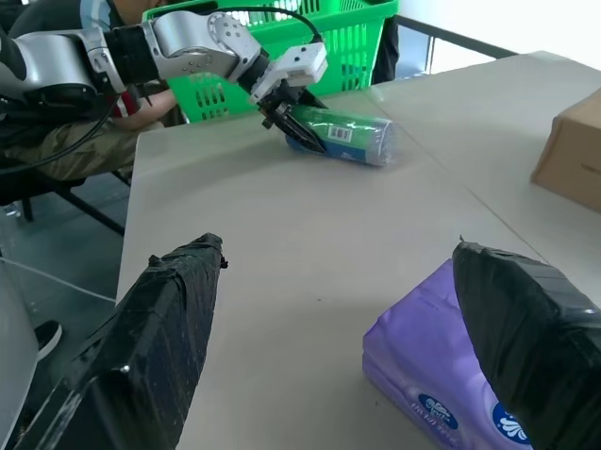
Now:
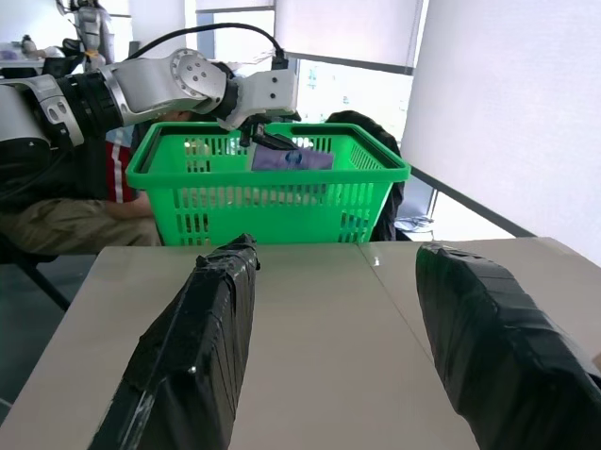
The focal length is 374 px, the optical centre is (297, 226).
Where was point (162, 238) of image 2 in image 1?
[186, 115]
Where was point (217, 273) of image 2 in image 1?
on the gripper
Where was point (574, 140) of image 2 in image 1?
out of view
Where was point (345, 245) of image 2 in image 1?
[349, 92]
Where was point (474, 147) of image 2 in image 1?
out of view
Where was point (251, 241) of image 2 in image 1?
on the gripper
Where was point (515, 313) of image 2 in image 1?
on the gripper
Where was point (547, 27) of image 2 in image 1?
out of view
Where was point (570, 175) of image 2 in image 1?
out of view
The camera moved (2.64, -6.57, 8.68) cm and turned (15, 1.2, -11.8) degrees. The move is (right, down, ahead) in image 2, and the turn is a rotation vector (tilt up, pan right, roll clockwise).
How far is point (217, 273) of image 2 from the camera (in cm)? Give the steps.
In image 1: it moves with the camera, so can't triangulate
Estimated depth ~ 7.4 cm
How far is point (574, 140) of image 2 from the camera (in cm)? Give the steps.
In image 1: out of view, so can't triangulate
Estimated depth ~ 73.2 cm
